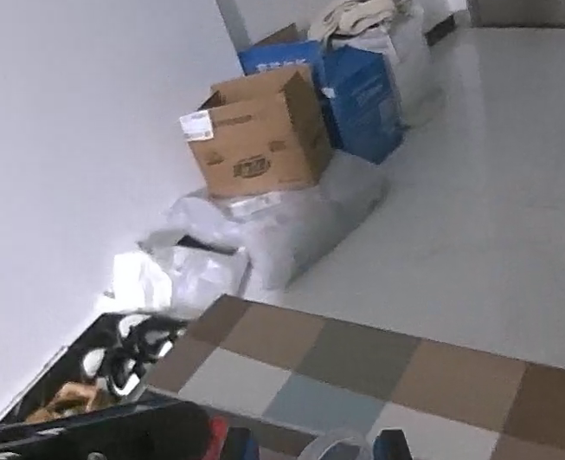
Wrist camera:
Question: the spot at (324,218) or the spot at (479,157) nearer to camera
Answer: The closer one is the spot at (324,218).

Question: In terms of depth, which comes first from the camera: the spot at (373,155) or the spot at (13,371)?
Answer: That's the spot at (13,371).

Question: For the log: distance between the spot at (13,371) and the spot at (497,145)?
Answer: That's roughly 127 centimeters.

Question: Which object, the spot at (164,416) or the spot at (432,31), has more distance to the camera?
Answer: The spot at (432,31), by depth.

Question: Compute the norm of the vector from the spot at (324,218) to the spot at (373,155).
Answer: Around 34 centimeters, point to point.

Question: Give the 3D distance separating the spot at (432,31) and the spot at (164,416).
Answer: That's roughly 235 centimeters.

